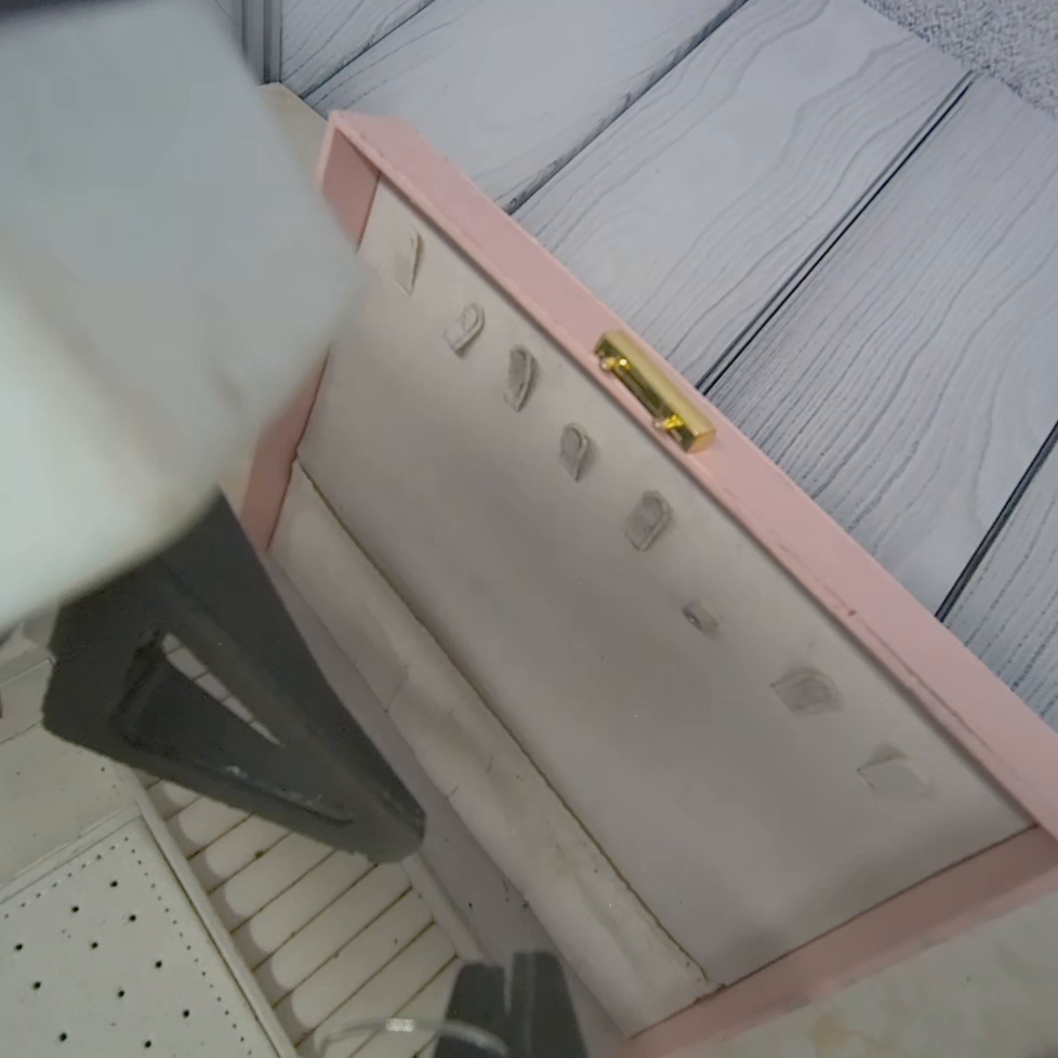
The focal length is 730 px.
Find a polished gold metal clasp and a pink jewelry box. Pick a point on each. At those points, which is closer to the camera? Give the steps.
Polished gold metal clasp: at (622, 358), depth ≈ 17.6 cm
Pink jewelry box: at (752, 777), depth ≈ 20.1 cm
Depths: 17.6 < 20.1
Answer: polished gold metal clasp
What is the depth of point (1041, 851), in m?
0.147
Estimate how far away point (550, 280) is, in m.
0.186
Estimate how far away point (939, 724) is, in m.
0.155
